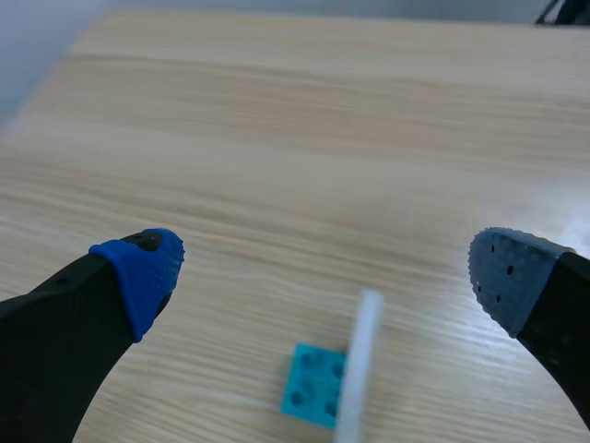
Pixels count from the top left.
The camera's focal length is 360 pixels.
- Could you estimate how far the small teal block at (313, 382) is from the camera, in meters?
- 0.17 m
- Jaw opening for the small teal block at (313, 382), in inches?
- 1 in
